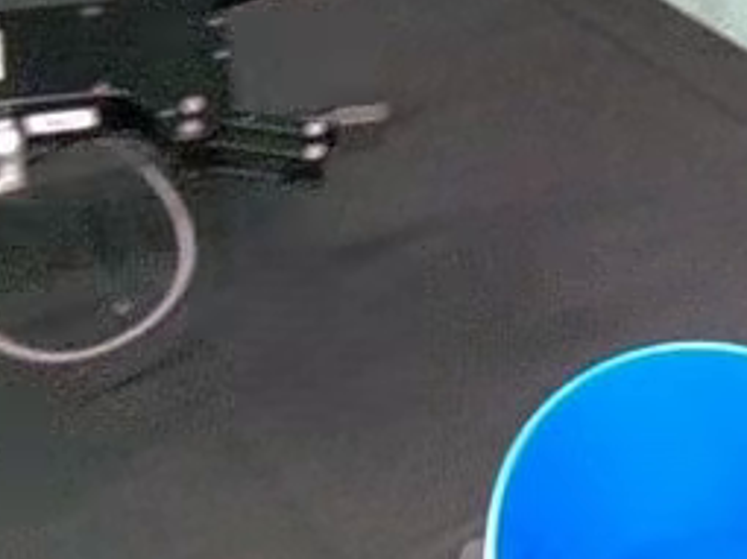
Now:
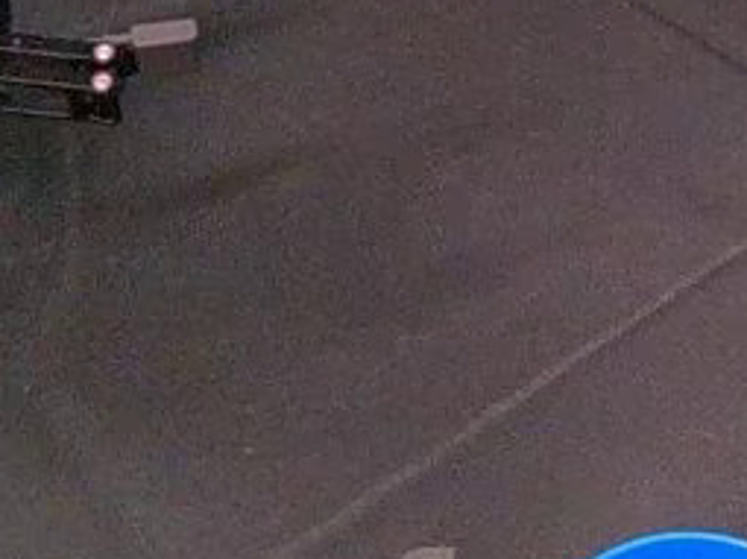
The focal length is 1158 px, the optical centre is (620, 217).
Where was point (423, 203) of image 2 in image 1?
[542, 265]
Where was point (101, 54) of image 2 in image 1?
[311, 130]
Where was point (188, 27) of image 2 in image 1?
[380, 110]
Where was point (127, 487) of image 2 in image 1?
[312, 486]
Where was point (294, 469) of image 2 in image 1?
[448, 476]
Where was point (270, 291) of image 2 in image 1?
[419, 334]
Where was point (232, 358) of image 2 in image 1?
[391, 387]
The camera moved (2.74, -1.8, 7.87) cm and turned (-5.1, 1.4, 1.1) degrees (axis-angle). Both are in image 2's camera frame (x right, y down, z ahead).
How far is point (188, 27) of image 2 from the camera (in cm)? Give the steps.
Same point in image 1: (380, 110)
Lens distortion: small
With the camera's turn undone = (380, 110) rotated by (5.1, -1.4, -1.1) degrees = (344, 9)
Shift in x = 344 − 188 = 156 px
Pixels from centre = 344 − 620 = -276 px
Depth = (focal length × move right − pixels from centre × move ahead) / shift = (1158 × 2.74 − (-276) × 7.87) / 156 = (3172.92 − (-2172.12)) / 156 = 5345.04 / 156 = 34.3 cm
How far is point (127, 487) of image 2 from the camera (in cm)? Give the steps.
Same point in image 1: (312, 486)
Lens distortion: small
With the camera's turn undone = (312, 486) rotated by (5.1, -1.4, -1.1) degrees = (291, 387)
Shift in x = 291 − 127 = 164 px
Pixels from centre = 291 − 620 = -329 px
Depth = (focal length × move right − pixels from centre × move ahead) / shift = (1158 × 2.74 − (-329) × 7.87) / 164 = (3172.92 − (-2589.23)) / 164 = 5762.15 / 164 = 35.1 cm
